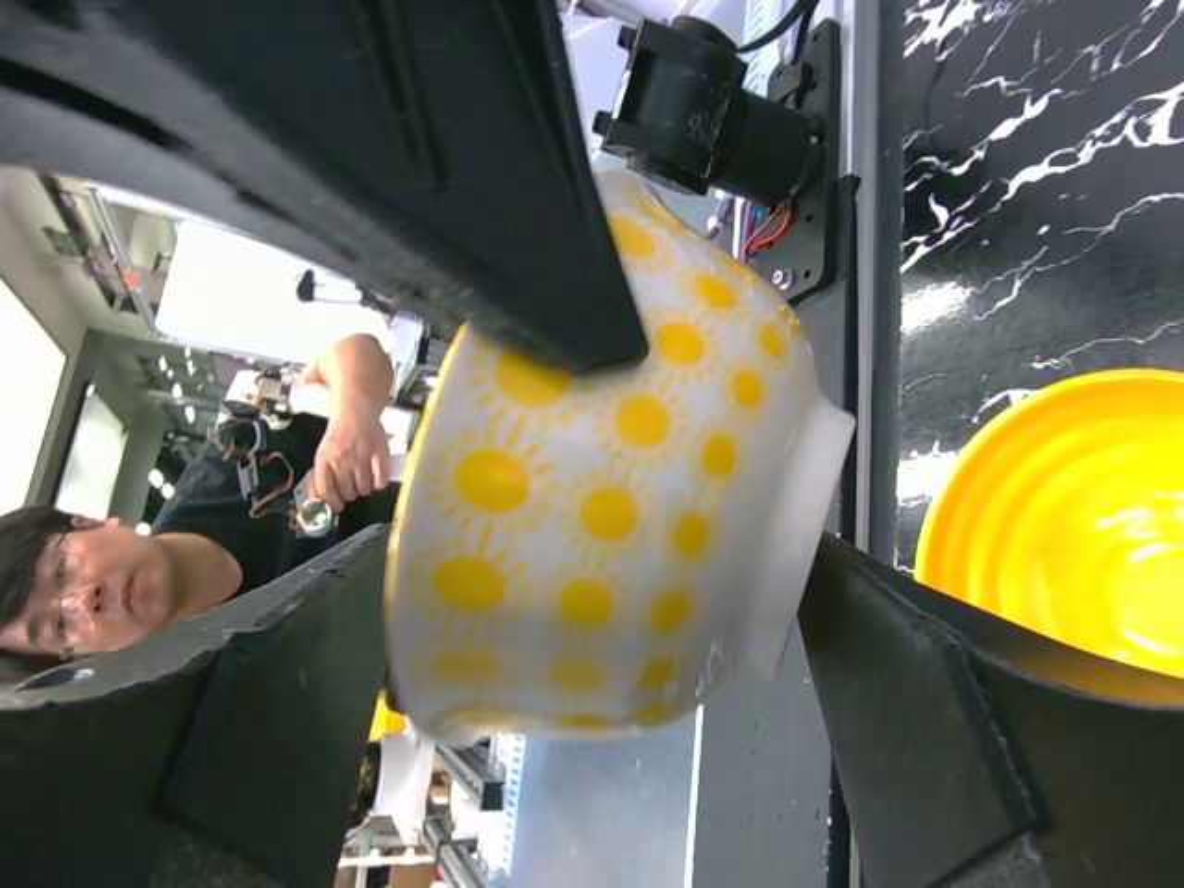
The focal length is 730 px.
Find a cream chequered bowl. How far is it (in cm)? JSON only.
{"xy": [605, 535], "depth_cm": 10.3}
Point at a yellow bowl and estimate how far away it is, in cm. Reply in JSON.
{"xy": [1055, 528], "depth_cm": 24.9}
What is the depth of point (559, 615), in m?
0.105
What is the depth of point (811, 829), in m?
0.377
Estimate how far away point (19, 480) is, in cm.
411.5
